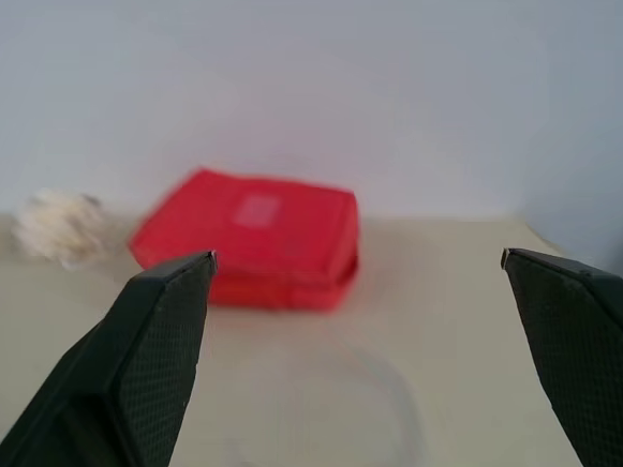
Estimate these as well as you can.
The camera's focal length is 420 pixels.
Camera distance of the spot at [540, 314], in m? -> 0.086 m
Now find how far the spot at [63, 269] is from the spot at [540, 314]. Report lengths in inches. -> 20.8 in
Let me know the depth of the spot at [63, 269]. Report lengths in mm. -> 492 mm
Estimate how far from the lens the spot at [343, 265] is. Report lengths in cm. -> 45.8 cm
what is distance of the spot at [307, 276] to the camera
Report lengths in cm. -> 43.8 cm
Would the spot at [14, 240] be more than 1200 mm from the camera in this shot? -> no
